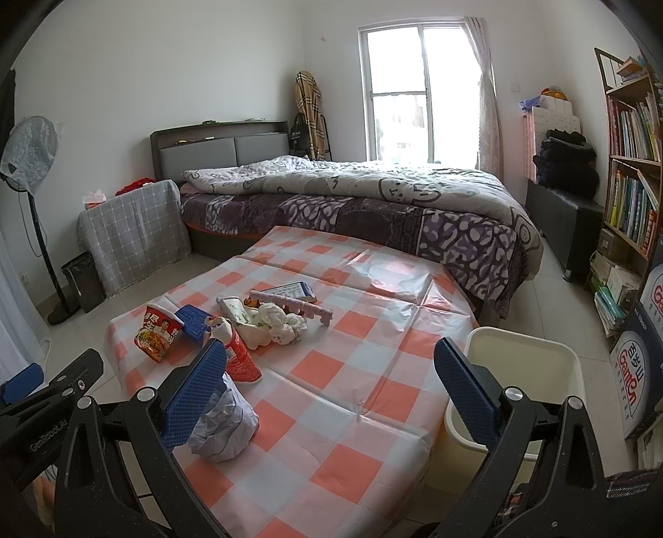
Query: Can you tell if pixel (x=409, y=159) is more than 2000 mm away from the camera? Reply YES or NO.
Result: YES
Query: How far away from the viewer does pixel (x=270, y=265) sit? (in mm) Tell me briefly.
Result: Around 642 mm.
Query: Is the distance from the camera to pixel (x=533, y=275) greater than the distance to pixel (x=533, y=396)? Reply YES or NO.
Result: YES
